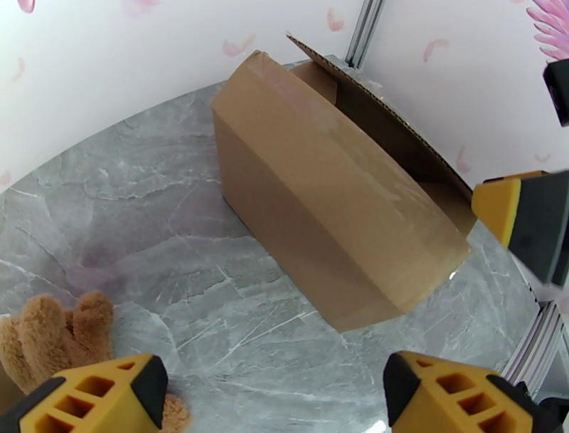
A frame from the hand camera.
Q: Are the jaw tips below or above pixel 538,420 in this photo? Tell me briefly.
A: The jaw tips appear above pixel 538,420 in the photo.
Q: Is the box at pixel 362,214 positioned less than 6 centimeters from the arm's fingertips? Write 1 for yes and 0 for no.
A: 0
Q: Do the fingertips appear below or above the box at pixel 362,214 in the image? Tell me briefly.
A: In the image, the fingertips are below the box at pixel 362,214.
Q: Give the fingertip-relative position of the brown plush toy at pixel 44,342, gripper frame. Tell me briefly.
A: 19.2 centimeters to the left, 7.8 centimeters down and 4.6 centimeters forward to get there.
